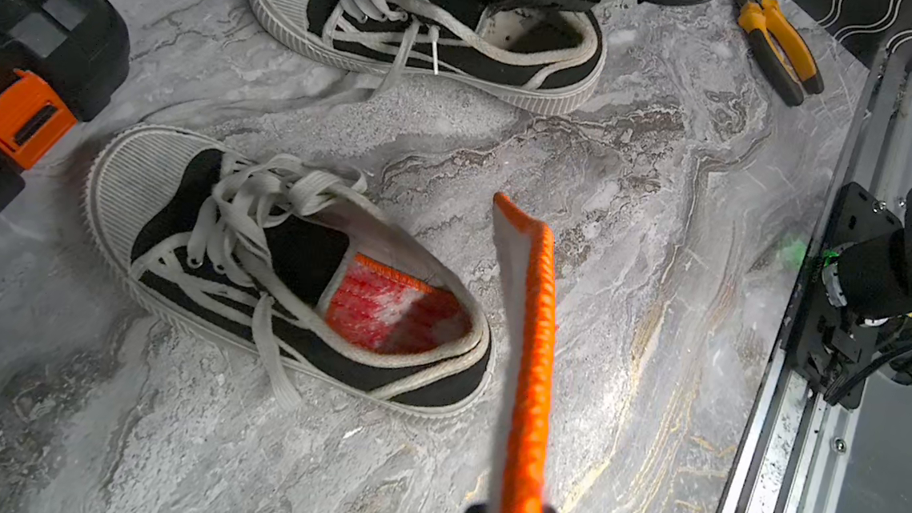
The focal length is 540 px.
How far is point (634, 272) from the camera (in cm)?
41.6
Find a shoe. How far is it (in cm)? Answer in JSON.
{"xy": [259, 251], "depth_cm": 25.9}
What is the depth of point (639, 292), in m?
0.412
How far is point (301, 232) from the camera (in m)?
0.283
